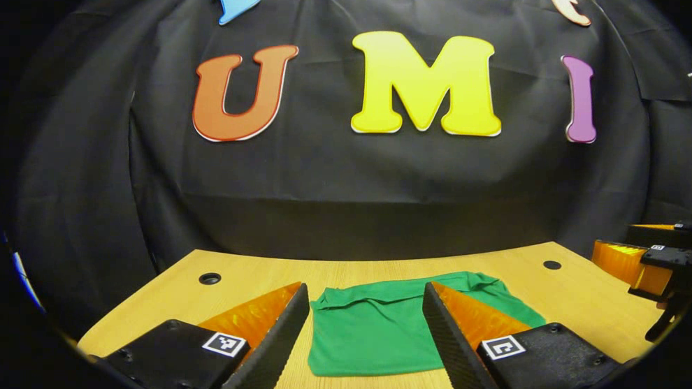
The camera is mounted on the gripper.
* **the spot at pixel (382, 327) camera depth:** 0.324 metres
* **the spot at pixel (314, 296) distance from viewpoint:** 0.420 metres
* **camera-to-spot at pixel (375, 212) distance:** 0.506 metres
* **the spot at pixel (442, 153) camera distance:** 0.467 metres
